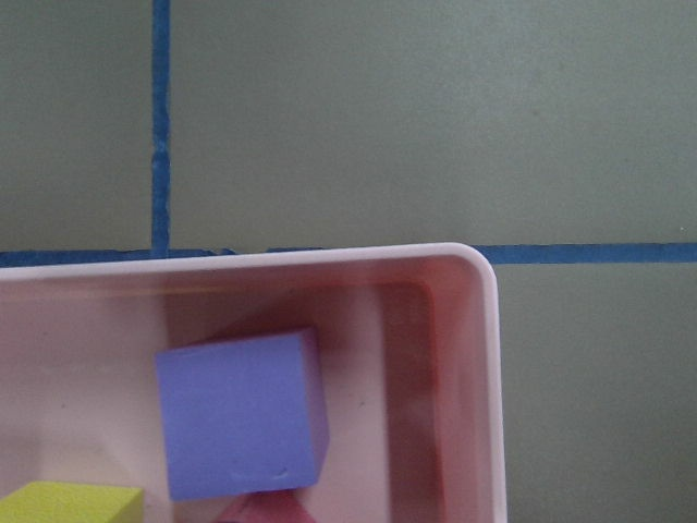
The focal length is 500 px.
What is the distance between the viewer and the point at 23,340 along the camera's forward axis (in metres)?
0.28

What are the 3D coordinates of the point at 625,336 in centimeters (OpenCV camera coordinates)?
(14.4, 4.0, 26.2)

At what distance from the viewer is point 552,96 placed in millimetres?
271

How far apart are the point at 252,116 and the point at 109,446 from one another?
0.639 ft

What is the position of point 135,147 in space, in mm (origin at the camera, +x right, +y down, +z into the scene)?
(-120, -63, 281)

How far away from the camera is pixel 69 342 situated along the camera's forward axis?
0.897 ft

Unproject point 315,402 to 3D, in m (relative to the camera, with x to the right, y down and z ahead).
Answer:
(-0.016, 0.066, 0.231)

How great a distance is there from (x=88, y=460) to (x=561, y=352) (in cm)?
25.8

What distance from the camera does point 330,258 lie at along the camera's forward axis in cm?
16.7

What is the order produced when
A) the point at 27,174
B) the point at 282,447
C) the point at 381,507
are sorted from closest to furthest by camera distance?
the point at 282,447 → the point at 381,507 → the point at 27,174

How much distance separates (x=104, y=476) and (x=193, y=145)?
0.608 ft

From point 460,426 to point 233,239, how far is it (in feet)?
0.49

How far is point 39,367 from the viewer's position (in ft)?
0.90

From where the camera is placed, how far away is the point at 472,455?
0.629ft

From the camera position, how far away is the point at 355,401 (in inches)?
10.41

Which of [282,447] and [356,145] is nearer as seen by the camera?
[282,447]

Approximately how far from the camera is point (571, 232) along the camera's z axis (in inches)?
10.50

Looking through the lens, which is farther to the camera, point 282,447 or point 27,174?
point 27,174

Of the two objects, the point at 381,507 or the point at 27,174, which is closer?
the point at 381,507

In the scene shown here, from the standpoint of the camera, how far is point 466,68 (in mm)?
275

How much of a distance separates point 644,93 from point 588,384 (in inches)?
6.21

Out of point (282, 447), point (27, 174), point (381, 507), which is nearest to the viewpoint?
point (282, 447)

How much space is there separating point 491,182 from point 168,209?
0.581 feet
